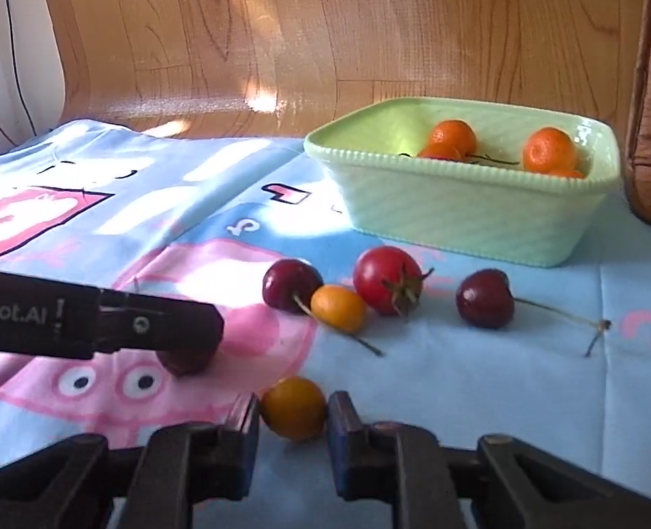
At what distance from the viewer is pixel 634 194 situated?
327 millimetres

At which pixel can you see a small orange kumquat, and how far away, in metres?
(294, 406), 0.136 metres

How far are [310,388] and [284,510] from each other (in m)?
0.040

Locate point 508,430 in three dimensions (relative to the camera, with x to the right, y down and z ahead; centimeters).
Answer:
(6.3, 5.6, 15.8)

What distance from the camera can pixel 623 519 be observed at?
0.182 feet

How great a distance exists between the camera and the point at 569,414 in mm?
160

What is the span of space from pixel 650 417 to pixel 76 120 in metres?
0.661

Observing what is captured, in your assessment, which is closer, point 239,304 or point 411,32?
point 239,304

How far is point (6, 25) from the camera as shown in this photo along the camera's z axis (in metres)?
0.605

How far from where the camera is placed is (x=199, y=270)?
265 mm

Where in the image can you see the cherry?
(186, 360)

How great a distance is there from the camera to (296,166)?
0.399 meters

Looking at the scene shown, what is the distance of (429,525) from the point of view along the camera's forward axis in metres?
0.061

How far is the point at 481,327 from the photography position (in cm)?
20.6

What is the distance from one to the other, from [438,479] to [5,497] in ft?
0.227

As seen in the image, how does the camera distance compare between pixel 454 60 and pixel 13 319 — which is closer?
pixel 13 319

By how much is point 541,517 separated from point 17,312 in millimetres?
110

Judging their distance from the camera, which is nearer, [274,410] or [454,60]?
[274,410]

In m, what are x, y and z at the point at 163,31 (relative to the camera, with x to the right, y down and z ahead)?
(-0.185, -0.275, 0.527)
